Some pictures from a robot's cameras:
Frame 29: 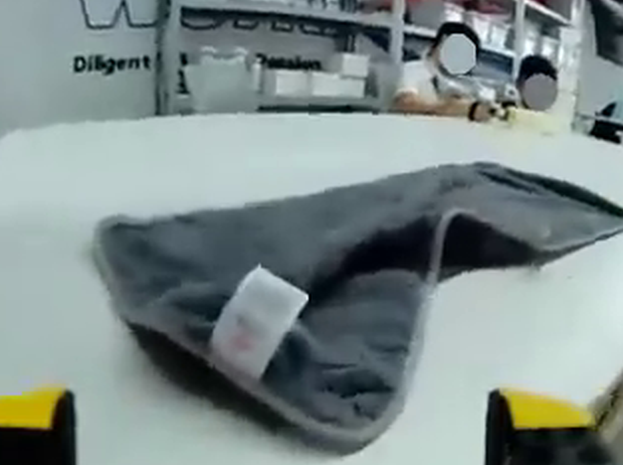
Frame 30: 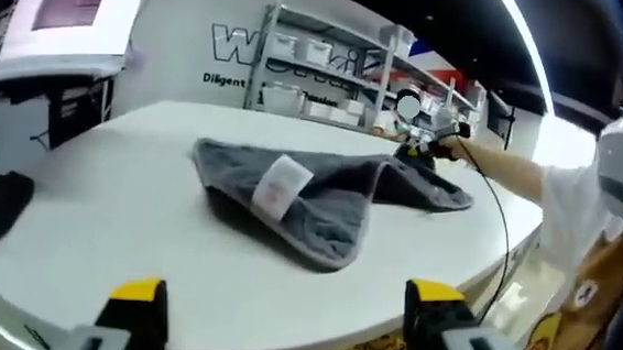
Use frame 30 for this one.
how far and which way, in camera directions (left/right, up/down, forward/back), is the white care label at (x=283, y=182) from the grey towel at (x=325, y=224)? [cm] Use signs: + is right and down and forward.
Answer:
[-3.4, -3.6, -2.0]
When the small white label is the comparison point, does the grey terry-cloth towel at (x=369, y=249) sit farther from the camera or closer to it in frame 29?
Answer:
farther
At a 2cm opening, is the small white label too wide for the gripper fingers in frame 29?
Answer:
yes
